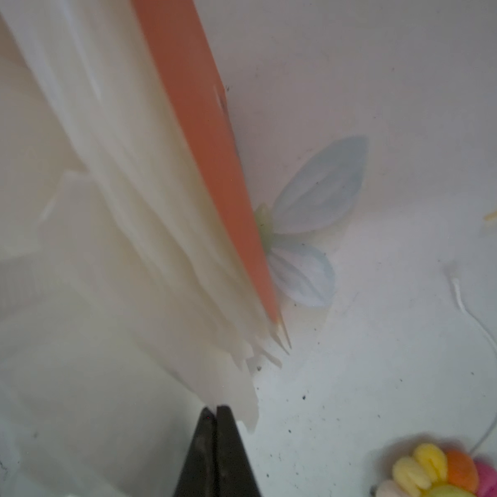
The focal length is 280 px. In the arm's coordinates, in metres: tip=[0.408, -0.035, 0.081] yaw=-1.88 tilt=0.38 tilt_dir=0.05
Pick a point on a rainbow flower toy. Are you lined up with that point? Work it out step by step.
Rainbow flower toy: pixel (440, 473)
Going straight down, the gripper lands at: (229, 340)
Error right in the picture ≈ 0.115 m
Error up in the picture ≈ -0.061 m
Picture right, in the arm's axes = (cos(yaw), sin(yaw)) = (cos(-1.88), sin(-1.88)) = (-0.304, -0.953)
Picture up, in the arm's axes = (-sin(yaw), cos(yaw)) = (0.953, -0.304)
Move = error right × picture right + error up × picture up = 0.115 × (-0.304, -0.953) + (-0.061) × (0.953, -0.304) = (-0.093, -0.091) m
New position = tip + move = (0.408, -0.035) + (-0.093, -0.091) = (0.315, -0.126) m
Length of the move = √((-0.093)² + (-0.091)²) = 0.130 m
Lined up (within 0.02 m)? 0.130 ≥ 0.02, so no
